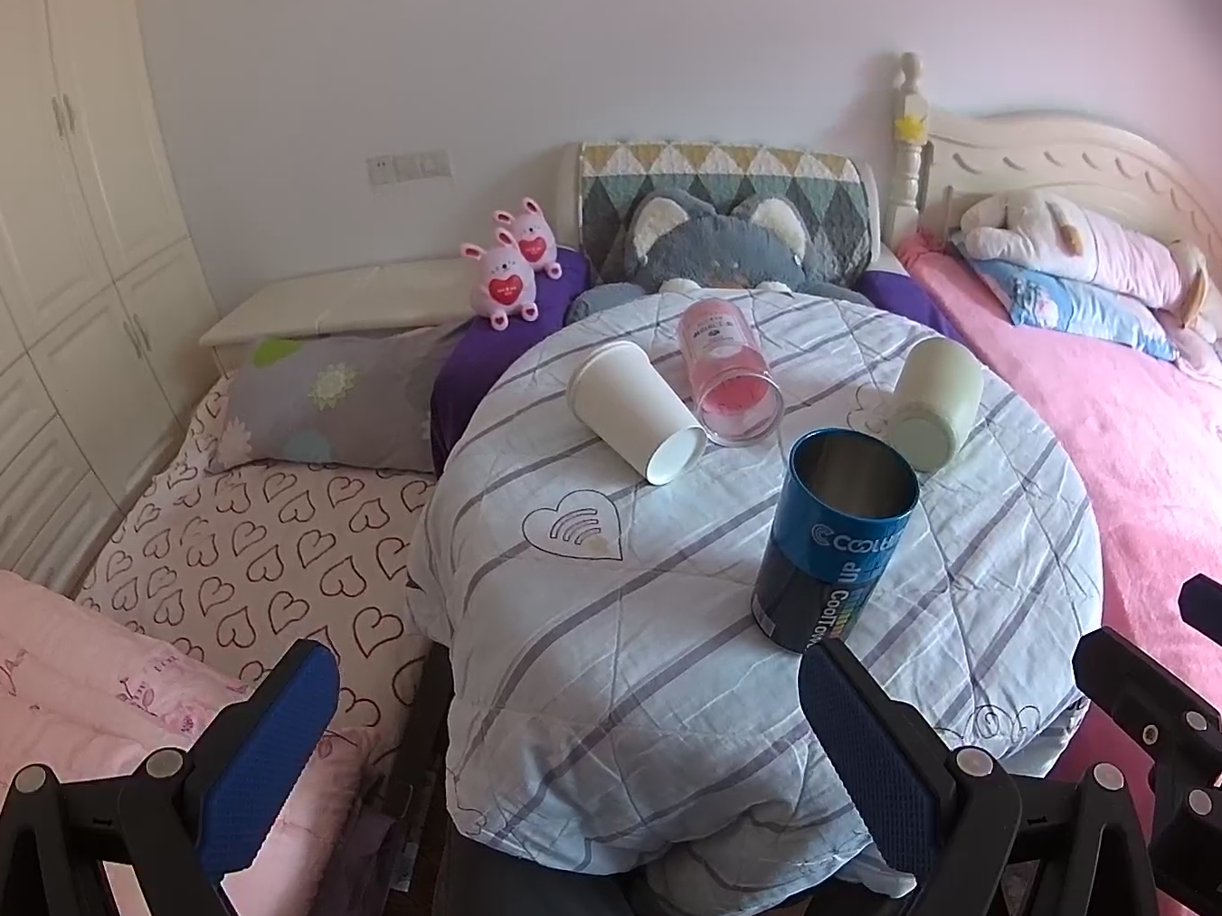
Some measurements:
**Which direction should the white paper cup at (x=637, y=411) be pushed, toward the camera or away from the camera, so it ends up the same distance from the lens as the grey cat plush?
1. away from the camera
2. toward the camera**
1.

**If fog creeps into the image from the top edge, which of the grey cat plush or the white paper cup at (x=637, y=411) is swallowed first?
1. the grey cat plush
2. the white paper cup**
1.

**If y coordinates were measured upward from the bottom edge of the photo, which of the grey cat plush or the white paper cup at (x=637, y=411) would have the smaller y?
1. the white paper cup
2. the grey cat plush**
1.

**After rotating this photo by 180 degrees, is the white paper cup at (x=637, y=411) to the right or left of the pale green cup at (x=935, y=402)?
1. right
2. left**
1.

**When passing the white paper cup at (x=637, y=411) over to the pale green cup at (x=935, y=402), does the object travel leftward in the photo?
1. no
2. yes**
1.

